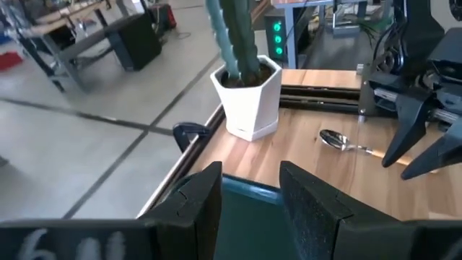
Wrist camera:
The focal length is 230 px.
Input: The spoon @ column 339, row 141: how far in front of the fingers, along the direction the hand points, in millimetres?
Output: 324 mm
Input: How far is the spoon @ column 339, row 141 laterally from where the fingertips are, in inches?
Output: 7.7 in right
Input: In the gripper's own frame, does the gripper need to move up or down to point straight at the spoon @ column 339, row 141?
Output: down
